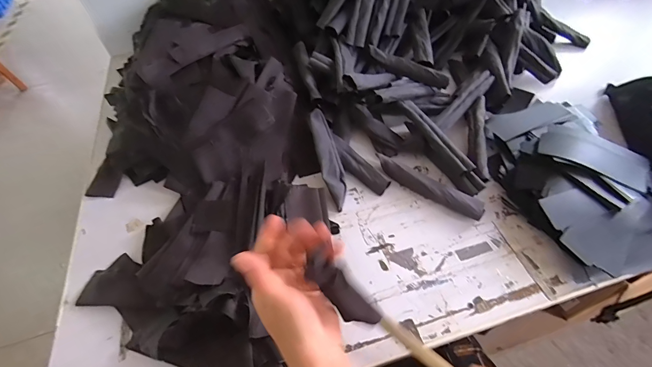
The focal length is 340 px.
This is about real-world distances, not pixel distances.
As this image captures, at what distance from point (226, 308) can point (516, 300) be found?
0.364m

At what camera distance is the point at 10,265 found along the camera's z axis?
1.402m

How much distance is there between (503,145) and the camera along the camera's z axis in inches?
22.17

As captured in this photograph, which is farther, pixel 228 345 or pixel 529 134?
pixel 529 134

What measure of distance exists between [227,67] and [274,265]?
440 millimetres

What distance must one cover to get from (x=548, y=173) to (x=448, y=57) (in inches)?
14.31

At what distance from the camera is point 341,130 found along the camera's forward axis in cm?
62.1

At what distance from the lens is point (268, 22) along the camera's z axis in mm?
764

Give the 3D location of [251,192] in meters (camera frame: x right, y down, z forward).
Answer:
(-0.115, 0.014, 0.519)

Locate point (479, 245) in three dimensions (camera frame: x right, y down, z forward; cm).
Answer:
(22.0, 8.9, 48.2)

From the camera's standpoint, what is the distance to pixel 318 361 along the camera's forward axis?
302 mm

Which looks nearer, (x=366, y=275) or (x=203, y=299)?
(x=203, y=299)

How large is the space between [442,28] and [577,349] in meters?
1.044

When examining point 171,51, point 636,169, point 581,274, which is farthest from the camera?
point 171,51

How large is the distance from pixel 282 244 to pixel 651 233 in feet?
1.686

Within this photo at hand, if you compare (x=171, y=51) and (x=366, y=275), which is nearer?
(x=366, y=275)

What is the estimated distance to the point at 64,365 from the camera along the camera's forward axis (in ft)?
1.360

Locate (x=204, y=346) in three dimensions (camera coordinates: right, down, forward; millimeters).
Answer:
(-143, 192, 396)

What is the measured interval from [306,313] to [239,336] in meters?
0.134

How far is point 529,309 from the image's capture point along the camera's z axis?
1.404ft

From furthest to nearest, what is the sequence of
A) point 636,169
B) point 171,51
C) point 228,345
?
point 171,51
point 636,169
point 228,345

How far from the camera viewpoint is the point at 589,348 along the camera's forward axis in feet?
3.383

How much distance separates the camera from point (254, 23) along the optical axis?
750mm
